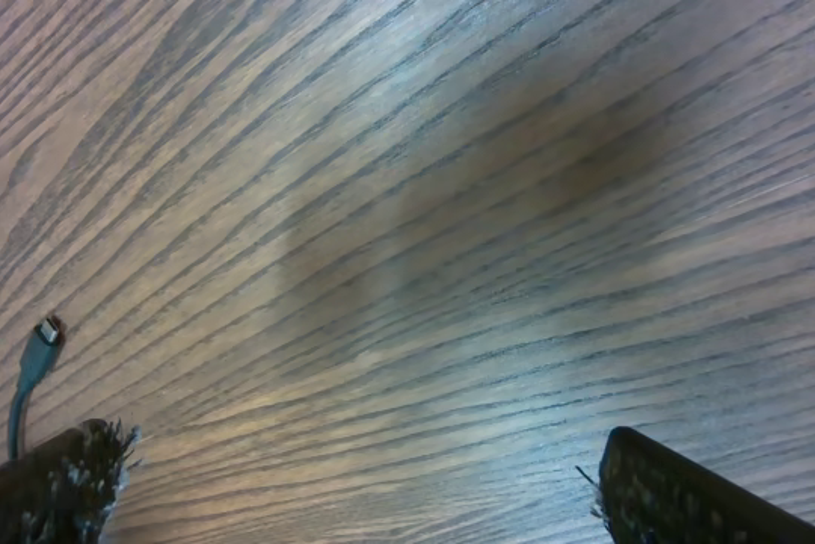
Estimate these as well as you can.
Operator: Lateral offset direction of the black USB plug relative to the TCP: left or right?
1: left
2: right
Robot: 1
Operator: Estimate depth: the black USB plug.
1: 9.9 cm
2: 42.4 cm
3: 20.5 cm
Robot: 3
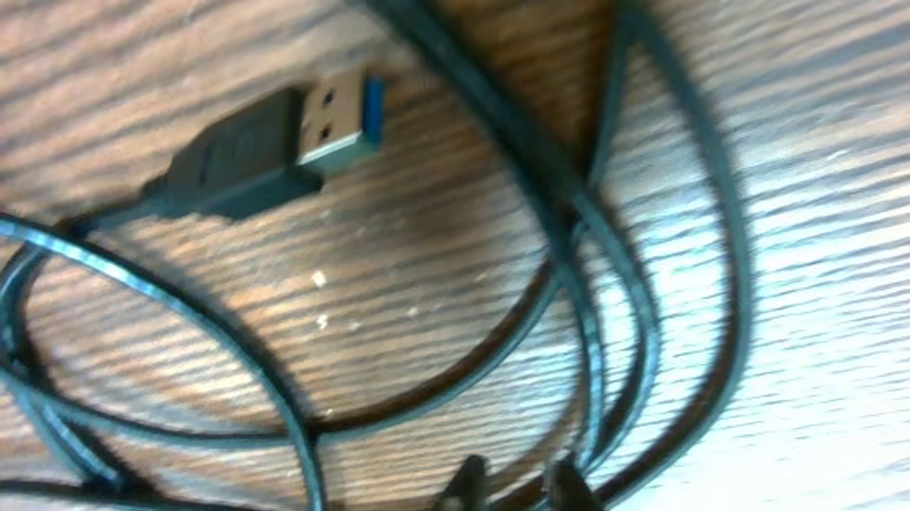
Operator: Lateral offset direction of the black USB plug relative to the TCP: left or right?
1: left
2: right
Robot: 1
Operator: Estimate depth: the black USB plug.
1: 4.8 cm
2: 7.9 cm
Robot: 2
